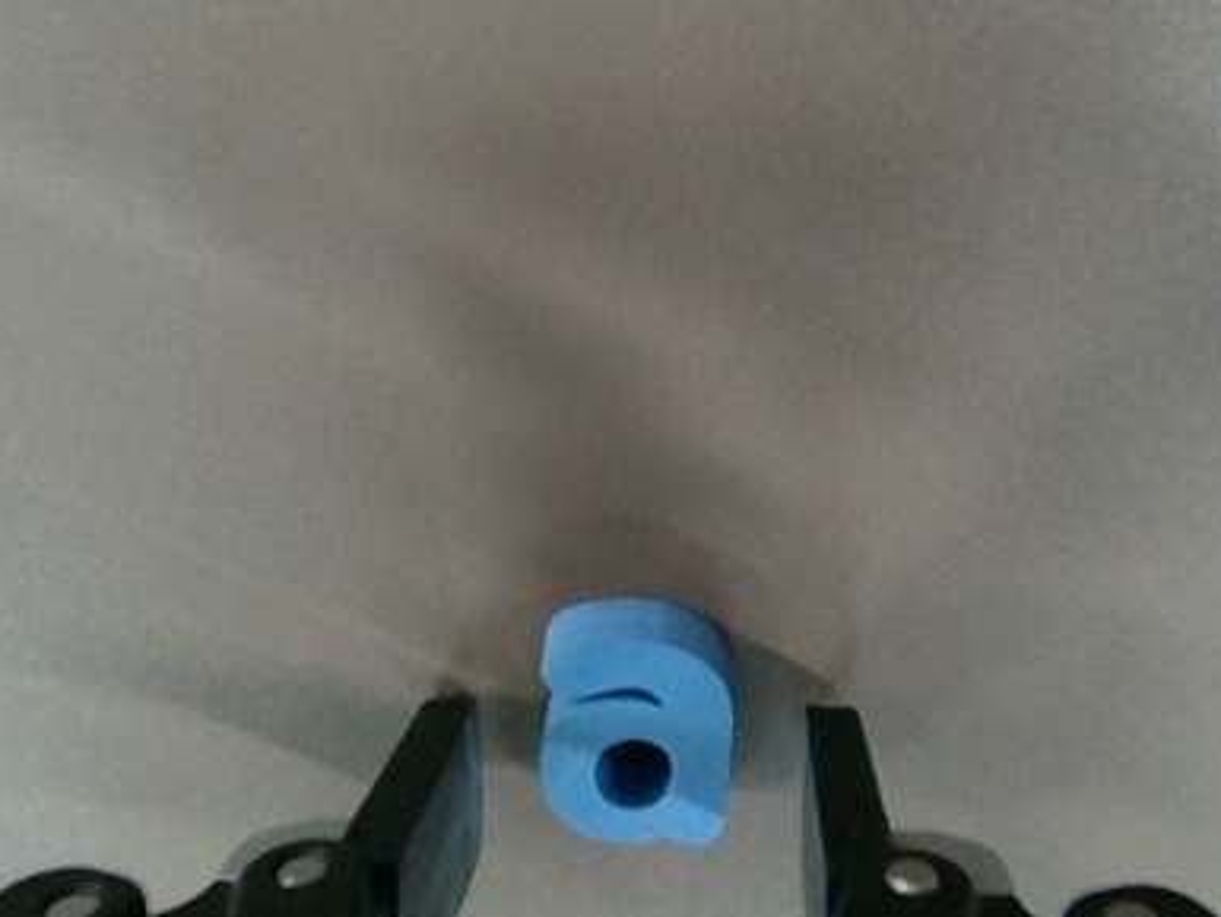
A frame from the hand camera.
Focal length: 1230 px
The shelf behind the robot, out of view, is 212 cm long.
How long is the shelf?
212 cm
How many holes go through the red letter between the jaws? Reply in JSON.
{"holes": 1, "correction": "The letter is blue, not red."}
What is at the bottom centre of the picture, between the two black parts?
It is a chunky letter "a".
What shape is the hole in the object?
The hole is round.
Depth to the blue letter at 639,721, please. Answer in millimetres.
~149mm
